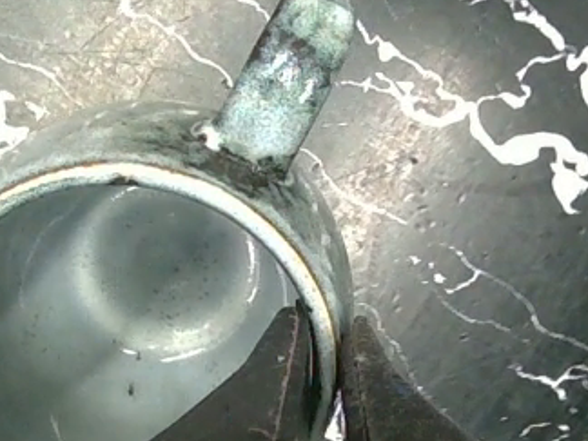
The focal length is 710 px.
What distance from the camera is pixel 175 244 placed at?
0.600ft

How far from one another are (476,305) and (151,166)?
0.659 feet

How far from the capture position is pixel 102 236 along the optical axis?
17.9cm

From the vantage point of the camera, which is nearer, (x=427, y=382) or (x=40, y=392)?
(x=40, y=392)

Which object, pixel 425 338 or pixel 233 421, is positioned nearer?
pixel 233 421

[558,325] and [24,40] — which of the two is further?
[558,325]

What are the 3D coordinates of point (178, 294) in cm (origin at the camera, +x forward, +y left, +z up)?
(18.6, 3.0, -1.9)

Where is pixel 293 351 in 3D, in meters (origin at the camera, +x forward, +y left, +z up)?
(0.118, 0.000, -0.022)

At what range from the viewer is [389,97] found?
279 mm

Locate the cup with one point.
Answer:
[113, 289]

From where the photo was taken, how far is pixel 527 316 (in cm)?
29.9

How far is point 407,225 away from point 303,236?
155 millimetres

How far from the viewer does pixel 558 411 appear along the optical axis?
30.6 cm

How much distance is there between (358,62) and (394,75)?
1.5cm

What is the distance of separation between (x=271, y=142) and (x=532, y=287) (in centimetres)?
19.7

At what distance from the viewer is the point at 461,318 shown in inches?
11.53

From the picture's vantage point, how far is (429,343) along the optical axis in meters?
0.291

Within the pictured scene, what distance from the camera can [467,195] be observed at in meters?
0.289
